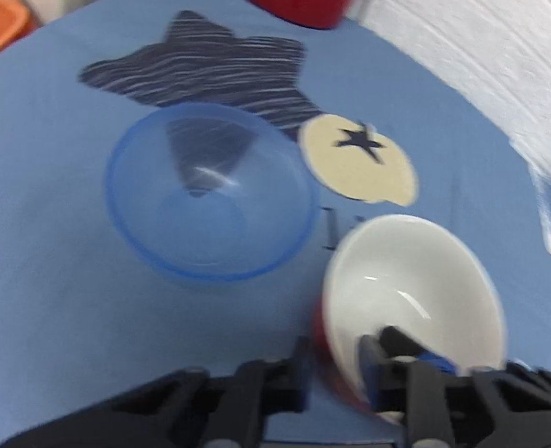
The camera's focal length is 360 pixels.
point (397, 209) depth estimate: 26.7 cm
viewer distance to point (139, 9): 29.5 cm
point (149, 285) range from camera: 17.3 cm
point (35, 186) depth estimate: 17.5 cm
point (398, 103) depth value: 35.9 cm
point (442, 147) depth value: 34.6 cm
